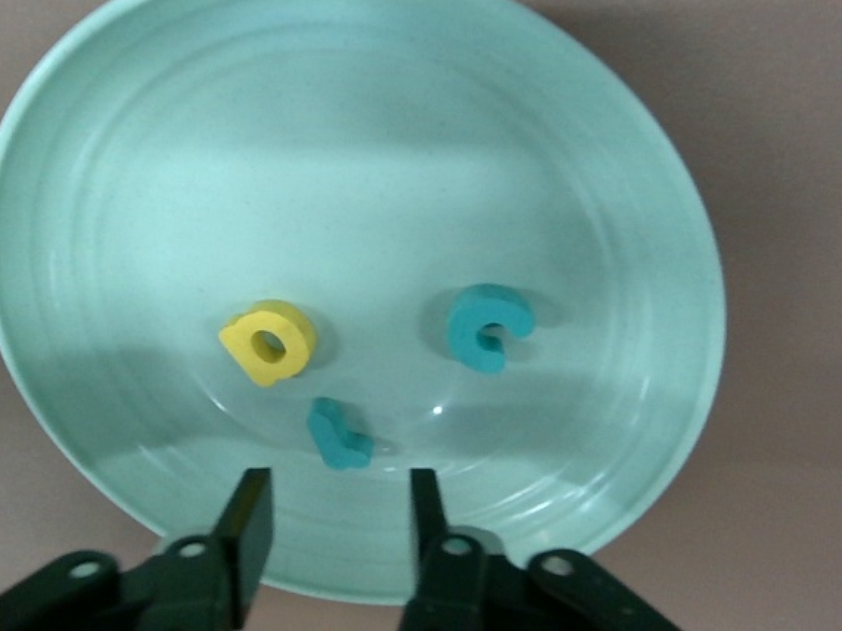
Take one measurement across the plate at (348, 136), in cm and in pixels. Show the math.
Physical span ≈ 18.6 cm
Edge pixels: (5, 361), (689, 178)
Apparent span = √((689 - 5)² + (361 - 178)²) = 708 px
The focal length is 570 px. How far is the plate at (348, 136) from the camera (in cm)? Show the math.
Depth = focal length · physical span / apparent span = 570 · 18.6 / 708 = 15.0 cm
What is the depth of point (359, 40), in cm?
12.7
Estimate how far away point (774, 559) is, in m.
0.198
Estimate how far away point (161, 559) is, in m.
0.113
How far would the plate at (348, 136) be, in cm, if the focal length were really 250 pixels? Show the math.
Depth = focal length · physical span / apparent span = 250 · 18.6 / 708 = 6.6 cm
